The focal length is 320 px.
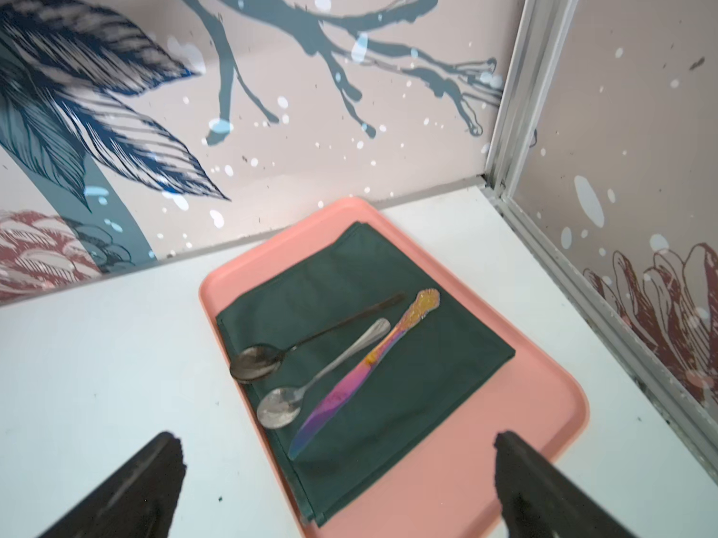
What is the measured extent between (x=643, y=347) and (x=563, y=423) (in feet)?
0.59

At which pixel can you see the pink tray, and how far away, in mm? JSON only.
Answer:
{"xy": [442, 477], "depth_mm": 285}

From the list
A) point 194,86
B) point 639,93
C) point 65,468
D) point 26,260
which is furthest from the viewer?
point 26,260

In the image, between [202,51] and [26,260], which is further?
[26,260]

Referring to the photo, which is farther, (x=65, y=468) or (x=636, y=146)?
(x=636, y=146)

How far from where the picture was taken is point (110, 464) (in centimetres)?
29.7

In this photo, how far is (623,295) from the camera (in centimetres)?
41.3

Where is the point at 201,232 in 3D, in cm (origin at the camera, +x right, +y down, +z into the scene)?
(-25.2, -5.5, 49.0)

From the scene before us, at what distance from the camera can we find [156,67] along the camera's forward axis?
1.143 feet

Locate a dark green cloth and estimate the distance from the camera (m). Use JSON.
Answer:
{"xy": [418, 382], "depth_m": 0.327}

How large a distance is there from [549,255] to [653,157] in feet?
0.56

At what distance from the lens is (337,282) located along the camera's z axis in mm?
407

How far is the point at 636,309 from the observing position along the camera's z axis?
0.40 meters

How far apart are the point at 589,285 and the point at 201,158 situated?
1.807ft

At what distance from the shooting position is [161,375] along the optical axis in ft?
1.15

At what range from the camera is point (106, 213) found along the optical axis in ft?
1.42

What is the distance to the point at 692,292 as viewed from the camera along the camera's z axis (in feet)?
1.11

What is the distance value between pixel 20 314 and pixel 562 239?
2.540 feet

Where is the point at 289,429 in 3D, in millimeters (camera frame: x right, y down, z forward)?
(-68, 144, 307)
